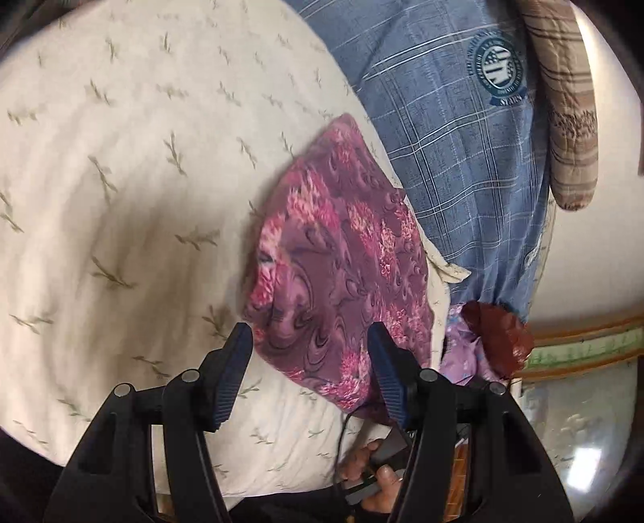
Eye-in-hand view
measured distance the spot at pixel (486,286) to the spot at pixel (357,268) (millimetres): 718
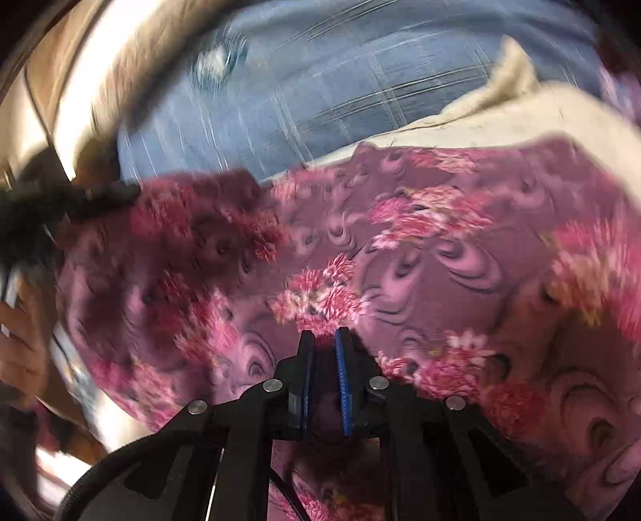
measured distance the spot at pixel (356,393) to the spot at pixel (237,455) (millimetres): 43
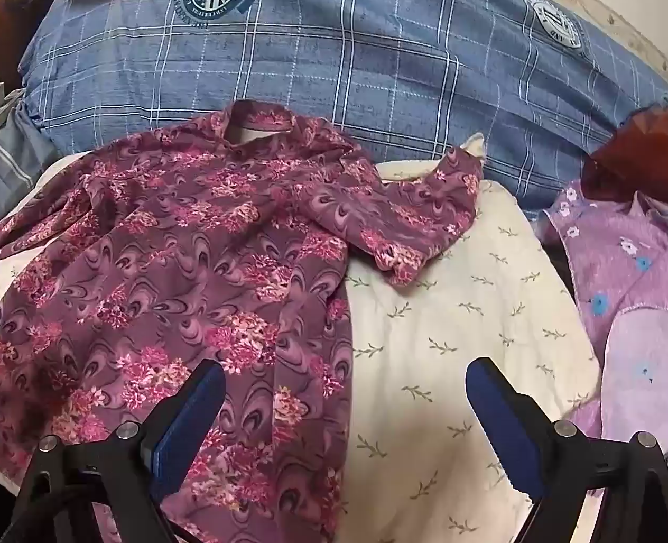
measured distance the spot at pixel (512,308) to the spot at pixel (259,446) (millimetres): 283
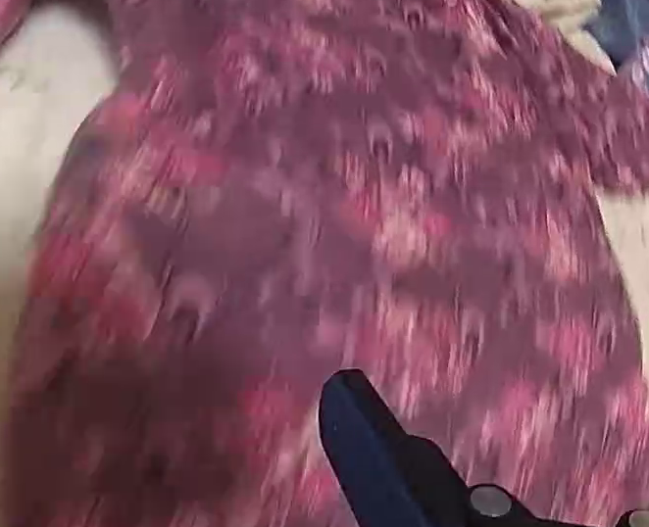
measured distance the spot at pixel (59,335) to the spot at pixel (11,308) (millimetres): 23
